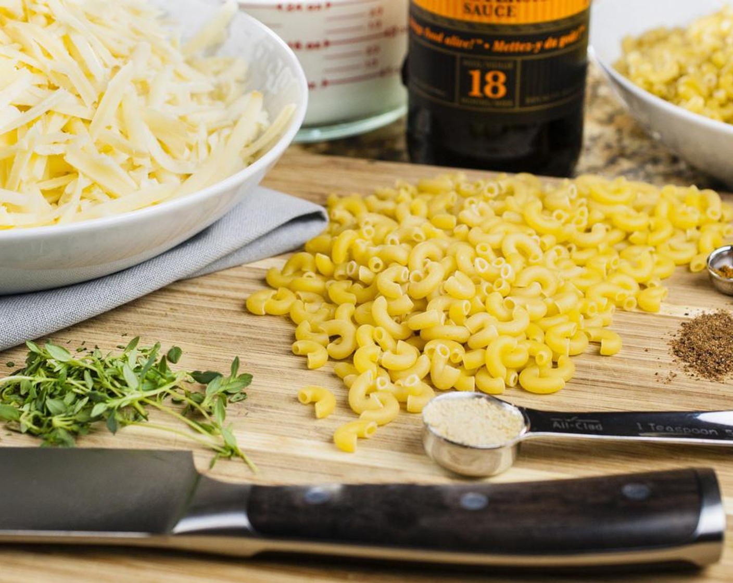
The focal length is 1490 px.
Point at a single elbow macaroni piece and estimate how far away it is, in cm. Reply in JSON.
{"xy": [443, 369], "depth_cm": 47.2}
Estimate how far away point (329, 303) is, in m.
0.515
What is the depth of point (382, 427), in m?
0.458
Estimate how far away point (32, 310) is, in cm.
49.0
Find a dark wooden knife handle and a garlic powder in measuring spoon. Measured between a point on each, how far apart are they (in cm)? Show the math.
Dark wooden knife handle: pixel (501, 512), depth ≈ 40.3 cm
Garlic powder in measuring spoon: pixel (474, 421), depth ≈ 43.9 cm
Offset in the image plane ≈ 2.2 cm
Depth offset = 43.9 - 40.3 = 3.6 cm
Straight-line distance = √(offset in the image plane² + depth offset²) = √(2.2² + 3.6²) = 4.2 cm
